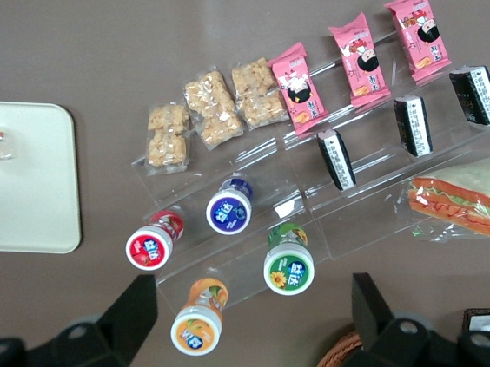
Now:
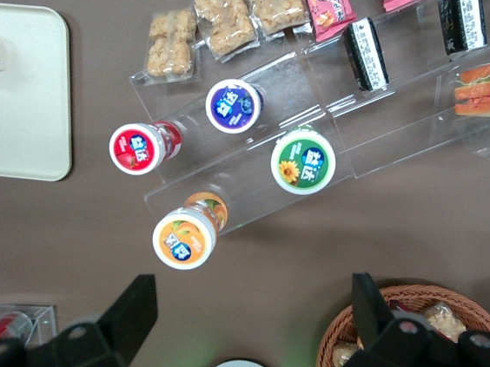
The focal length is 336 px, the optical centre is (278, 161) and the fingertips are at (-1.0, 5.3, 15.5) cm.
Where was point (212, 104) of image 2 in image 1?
[211, 212]
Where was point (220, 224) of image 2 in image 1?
[223, 306]
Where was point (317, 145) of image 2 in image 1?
[299, 259]
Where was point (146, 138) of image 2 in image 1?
[157, 241]
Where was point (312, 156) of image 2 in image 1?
[295, 267]
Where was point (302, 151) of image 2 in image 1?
[288, 264]
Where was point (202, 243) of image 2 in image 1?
[212, 335]
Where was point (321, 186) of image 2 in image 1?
[304, 288]
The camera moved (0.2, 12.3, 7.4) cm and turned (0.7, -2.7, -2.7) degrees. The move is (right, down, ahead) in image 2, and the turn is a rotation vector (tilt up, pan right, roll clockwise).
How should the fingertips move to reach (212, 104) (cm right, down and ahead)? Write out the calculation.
Same point in image 1: (211, 212)
Lens distortion: small
Without the rotation = (211, 212) rotated by (-0.7, 2.7, 2.7) degrees = (225, 213)
Parallax in y = 213 - 104 = 109 px
Pixels from centre = 213 - 161 = 52 px
Depth = (focal length * move down - pixels from centre * move ahead) / parallax = (336 * 12.3 - 52 * 7.4) / 109 = (4132.8 - 384.8) / 109 = 3748 / 109 = 34.4 cm
Right of the camera = (x - centre x) * depth / focal length = (212 - 278) * 34.4 / 336 = -6.8 cm
Down from the camera = (y - centre y) * depth / focal length = (104 - 161) * 34.4 / 336 = -5.8 cm
From the fingertips = (right, down, depth) - fingertips = (-6.8, -5.8, 34.4) - (-1.0, 5.3, 15.5) = (-5.8, -11.1, 18.9) cm
Would the fingertips close on that exact spot? no
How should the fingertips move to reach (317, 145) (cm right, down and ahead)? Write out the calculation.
Same point in image 1: (299, 259)
Lens distortion: small
Without the rotation = (299, 259) rotated by (-0.7, 2.7, 2.7) degrees = (310, 265)
Parallax in y = 265 - 145 = 120 px
Pixels from centre = 265 - 161 = 104 px
Depth = (focal length * move down - pixels from centre * move ahead) / parallax = (336 * 12.3 - 104 * 7.4) / 120 = (4132.8 - 769.6) / 120 = 3363.2 / 120 = 28.0 cm
Right of the camera = (x - centre x) * depth / focal length = (317 - 278) * 28.0 / 336 = 3.2 cm
Down from the camera = (y - centre y) * depth / focal length = (145 - 161) * 28.0 / 336 = -1.3 cm
From the fingertips = (right, down, depth) - fingertips = (3.2, -1.3, 28.0) - (-1.0, 5.3, 15.5) = (4.2, -6.6, 12.5) cm
Would the fingertips close on that exact spot? no
